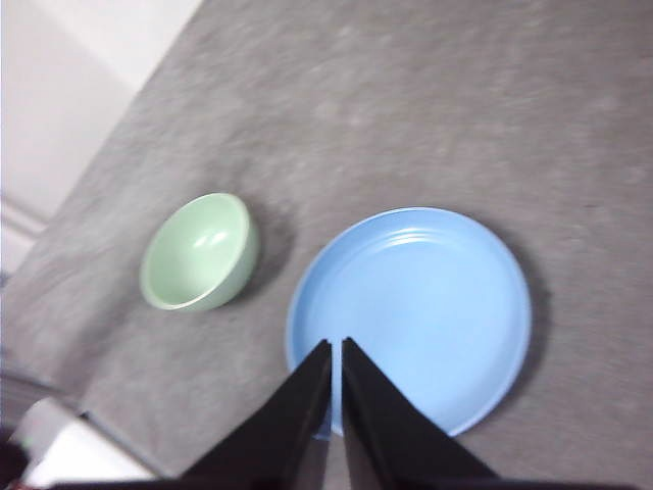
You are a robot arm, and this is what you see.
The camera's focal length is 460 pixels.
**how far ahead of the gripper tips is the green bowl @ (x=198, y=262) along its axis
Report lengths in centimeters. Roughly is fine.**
39 cm

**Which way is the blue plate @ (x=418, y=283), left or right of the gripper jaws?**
right

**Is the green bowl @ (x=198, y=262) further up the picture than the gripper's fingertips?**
yes

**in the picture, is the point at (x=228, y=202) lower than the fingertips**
no

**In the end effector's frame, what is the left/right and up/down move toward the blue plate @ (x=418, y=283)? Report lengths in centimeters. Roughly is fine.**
right: 7 cm, then down: 10 cm

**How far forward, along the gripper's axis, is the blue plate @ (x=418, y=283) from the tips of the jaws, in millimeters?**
251 mm

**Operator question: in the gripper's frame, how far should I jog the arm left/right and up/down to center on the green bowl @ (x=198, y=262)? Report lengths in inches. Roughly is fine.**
left: 6 in, then down: 6 in

